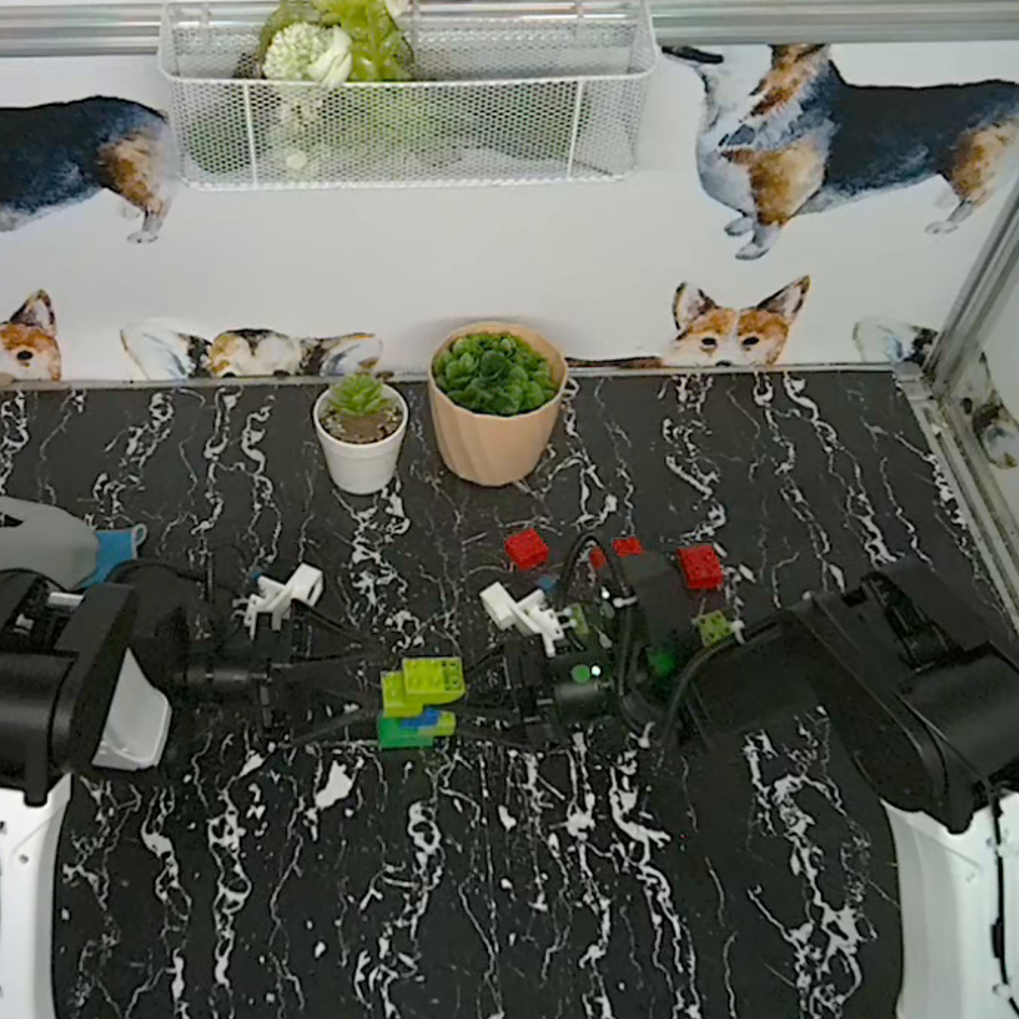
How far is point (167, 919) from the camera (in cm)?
86.6
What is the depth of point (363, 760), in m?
0.952
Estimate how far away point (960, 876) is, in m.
0.597
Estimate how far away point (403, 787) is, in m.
0.938
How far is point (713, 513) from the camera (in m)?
1.126
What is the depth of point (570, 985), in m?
0.836
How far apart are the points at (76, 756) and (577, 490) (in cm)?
67.1
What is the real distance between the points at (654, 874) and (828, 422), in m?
0.564
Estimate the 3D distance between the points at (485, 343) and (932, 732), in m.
0.632
